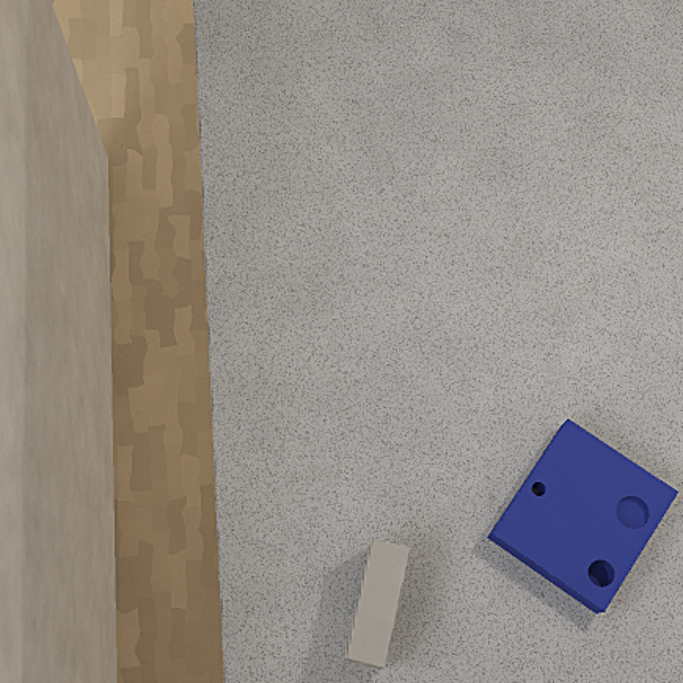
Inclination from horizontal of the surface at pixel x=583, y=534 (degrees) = 0 degrees
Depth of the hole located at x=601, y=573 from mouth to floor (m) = 0.02 metres
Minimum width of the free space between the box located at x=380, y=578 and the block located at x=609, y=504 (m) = 0.07 metres
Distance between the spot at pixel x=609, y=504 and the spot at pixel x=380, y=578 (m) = 0.20 metres
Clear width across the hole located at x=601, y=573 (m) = 0.02 metres
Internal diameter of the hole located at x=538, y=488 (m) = 0.01 metres
